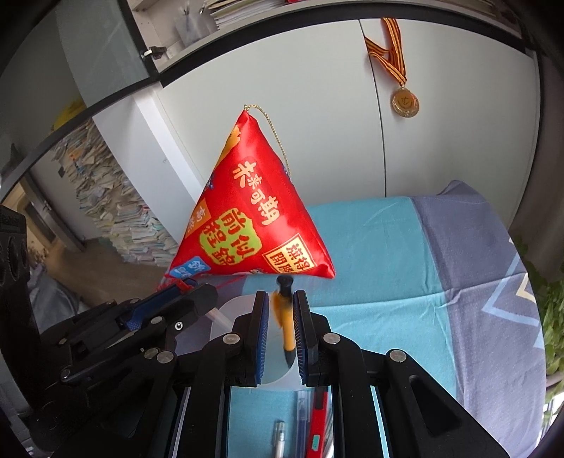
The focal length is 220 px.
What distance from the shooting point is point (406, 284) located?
214 mm

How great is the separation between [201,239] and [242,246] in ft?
0.150

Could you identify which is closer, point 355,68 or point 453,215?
point 453,215

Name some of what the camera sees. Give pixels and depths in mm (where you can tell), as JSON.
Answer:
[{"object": "orange pen", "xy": [284, 317], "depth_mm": 121}, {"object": "blue pen", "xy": [301, 419], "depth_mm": 151}, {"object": "red pen", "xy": [319, 423], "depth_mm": 141}, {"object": "silver pen", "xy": [279, 437]}]

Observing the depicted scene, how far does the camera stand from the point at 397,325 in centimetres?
18.8

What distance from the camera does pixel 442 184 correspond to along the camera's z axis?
0.452m

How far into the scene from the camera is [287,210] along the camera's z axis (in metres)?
0.222

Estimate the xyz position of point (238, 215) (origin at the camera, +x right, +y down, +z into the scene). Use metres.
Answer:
(-0.041, -0.024, 0.209)

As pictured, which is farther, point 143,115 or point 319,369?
point 143,115

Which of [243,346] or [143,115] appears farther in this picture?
[143,115]

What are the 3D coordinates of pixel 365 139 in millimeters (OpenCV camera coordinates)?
(196, -233, 434)

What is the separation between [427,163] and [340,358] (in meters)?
0.552

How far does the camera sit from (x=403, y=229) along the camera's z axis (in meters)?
0.265

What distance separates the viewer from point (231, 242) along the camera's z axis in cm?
21.9

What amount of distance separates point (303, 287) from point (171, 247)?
953 mm

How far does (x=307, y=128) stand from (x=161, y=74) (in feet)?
1.392

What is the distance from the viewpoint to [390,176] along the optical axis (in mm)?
487

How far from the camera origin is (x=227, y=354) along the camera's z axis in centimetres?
7.0
